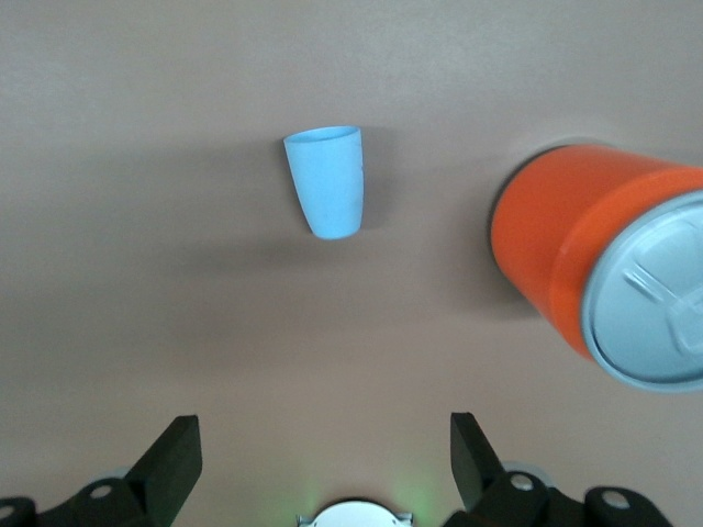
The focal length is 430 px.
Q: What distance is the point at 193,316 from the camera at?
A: 54.4 cm
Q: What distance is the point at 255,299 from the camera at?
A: 53.5 cm
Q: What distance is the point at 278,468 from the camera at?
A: 64.6 cm
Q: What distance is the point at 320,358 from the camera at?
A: 57.0 cm
